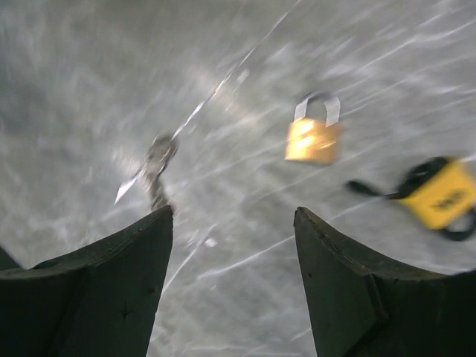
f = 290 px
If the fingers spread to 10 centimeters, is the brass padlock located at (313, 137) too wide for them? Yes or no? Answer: no
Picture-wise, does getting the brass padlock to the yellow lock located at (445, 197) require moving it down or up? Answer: down
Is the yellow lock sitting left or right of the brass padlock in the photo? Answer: right
